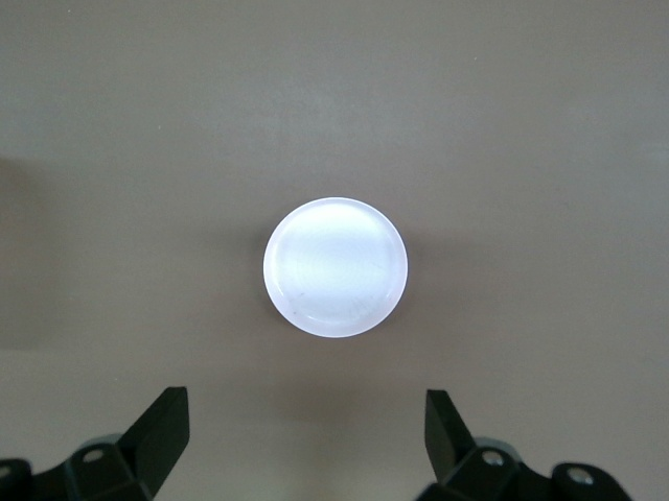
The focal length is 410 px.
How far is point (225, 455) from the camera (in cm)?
58.4
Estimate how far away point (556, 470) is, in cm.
10.0
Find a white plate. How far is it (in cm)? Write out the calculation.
Pixel: (336, 266)
Edges: (263, 267), (407, 267)
Size in pixels = 407 - 263 = 144 px
Real size ≈ 18.4 cm
Depth = focal length × real size / size in pixels = 410 × 18.4 / 144 = 52.4 cm
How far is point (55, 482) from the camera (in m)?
0.101
